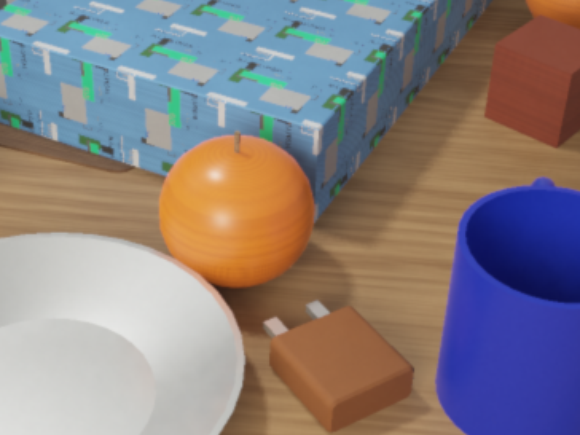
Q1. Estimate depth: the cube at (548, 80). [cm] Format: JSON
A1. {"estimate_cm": 63.3}

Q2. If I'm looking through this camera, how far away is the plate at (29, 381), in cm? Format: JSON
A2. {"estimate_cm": 49.0}

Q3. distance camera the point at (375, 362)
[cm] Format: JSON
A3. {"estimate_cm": 48.4}

